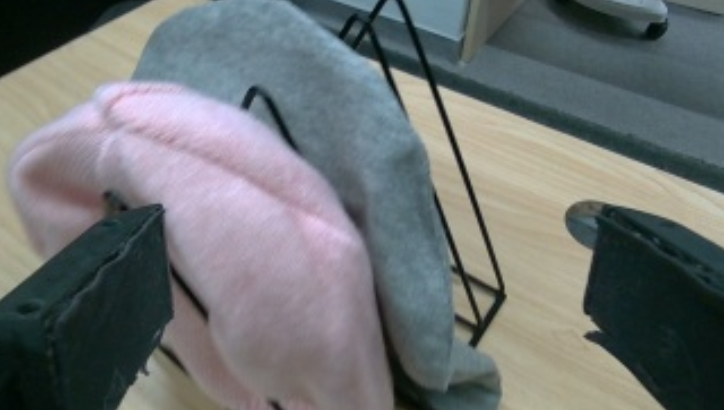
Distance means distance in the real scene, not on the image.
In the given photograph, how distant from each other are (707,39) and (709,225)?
1602 millimetres

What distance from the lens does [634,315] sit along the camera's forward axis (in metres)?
0.085

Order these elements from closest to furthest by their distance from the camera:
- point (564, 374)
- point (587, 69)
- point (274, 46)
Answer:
point (274, 46) < point (564, 374) < point (587, 69)

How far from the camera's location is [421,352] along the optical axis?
181 millimetres

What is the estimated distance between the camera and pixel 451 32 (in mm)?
1484

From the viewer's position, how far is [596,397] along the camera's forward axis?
284 millimetres

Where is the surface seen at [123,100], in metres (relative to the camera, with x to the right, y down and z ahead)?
(-0.069, -0.030, 0.139)

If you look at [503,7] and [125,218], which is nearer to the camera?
[125,218]

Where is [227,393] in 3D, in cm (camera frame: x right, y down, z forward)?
(-5.5, 7.6, 19.8)

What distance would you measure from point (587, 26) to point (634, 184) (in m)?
1.502

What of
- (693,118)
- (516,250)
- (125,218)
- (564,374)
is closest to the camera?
(125,218)

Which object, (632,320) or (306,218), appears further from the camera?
(306,218)

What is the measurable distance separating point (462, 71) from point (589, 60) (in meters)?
0.399

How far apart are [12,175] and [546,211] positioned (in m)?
0.333

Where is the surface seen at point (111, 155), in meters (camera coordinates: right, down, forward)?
(-0.073, -0.015, 0.140)

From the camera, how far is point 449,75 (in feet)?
4.843

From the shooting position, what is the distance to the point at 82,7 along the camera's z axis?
1486mm

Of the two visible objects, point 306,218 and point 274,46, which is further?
point 274,46

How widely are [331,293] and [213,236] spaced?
42 millimetres

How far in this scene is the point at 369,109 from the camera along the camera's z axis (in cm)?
16.7

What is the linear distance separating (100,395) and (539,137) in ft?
1.361

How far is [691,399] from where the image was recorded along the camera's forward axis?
7.4 cm

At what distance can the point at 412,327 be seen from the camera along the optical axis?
0.585 ft
